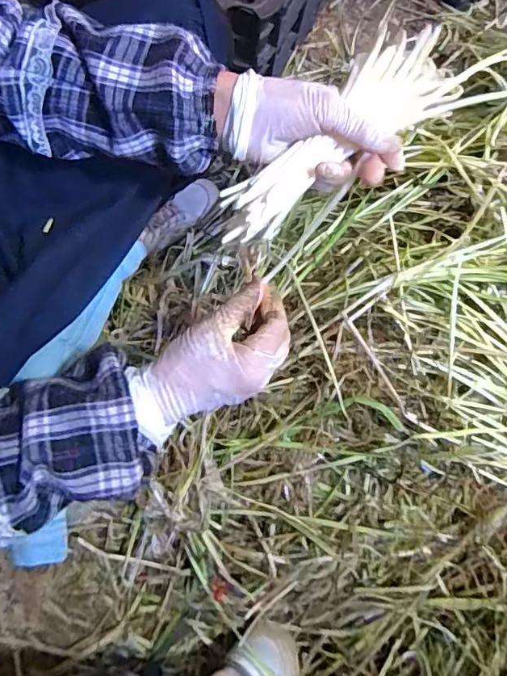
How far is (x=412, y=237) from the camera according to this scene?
22.80 inches

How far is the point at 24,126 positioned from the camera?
33.7 cm

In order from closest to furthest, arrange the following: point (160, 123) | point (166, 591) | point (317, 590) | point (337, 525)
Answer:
1. point (160, 123)
2. point (337, 525)
3. point (317, 590)
4. point (166, 591)

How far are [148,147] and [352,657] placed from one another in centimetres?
64.3

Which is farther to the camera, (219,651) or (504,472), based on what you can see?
(219,651)

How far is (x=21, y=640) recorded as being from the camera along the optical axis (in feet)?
2.551

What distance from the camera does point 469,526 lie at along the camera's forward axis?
0.614 m

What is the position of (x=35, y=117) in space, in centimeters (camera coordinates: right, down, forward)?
(-16.3, -16.8, 33.7)

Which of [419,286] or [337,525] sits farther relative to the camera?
[337,525]

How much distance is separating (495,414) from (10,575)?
0.665 metres

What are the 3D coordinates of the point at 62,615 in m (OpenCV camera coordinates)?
(-0.255, 0.343, 0.774)

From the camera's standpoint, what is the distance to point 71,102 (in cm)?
32.7

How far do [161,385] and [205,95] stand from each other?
0.687 feet

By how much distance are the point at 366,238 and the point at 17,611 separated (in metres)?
0.683

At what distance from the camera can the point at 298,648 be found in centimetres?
72.8

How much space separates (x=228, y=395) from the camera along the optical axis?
0.379 meters

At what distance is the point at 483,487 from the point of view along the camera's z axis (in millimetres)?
579

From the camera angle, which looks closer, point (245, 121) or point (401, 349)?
point (245, 121)

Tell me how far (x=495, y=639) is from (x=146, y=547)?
426mm

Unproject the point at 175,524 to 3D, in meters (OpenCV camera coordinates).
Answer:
(-0.090, 0.195, 0.640)

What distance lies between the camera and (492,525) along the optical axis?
60.4 centimetres

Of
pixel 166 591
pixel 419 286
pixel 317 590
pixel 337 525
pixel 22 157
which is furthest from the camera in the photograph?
pixel 166 591

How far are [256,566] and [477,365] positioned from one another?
343 millimetres
